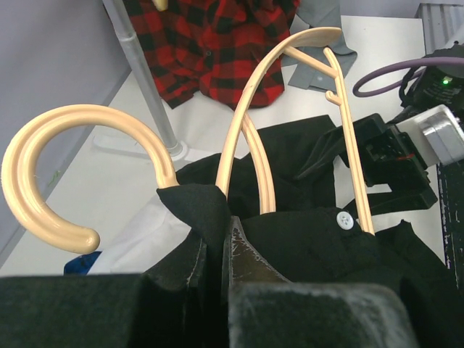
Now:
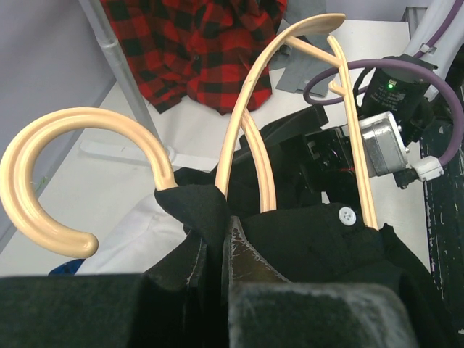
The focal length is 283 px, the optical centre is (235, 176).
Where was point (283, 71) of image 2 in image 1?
[296, 67]
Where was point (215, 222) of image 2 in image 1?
on the gripper
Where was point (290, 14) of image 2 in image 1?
[303, 10]
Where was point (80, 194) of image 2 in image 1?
[94, 188]
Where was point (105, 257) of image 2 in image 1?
[121, 250]
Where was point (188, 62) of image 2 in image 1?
[200, 58]
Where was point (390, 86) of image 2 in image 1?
moved
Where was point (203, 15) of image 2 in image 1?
[216, 10]
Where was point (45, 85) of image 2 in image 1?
[59, 80]
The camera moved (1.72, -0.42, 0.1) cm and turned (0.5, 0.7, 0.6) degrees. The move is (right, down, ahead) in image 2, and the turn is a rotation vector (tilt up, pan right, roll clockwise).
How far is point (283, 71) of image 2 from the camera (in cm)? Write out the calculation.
Same point in image 1: (296, 67)
Lens distortion: small
Corrected for the turn = (296, 67) rotated by (-0.5, -0.7, -0.6) degrees = (291, 69)
Shift in x = 291 - 283 = 8 px, too small to triangulate
Estimated depth ≈ 67.3 cm
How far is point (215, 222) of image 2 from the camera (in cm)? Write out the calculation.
Same point in image 1: it moves with the camera, so can't triangulate
Estimated depth ≈ 11.9 cm
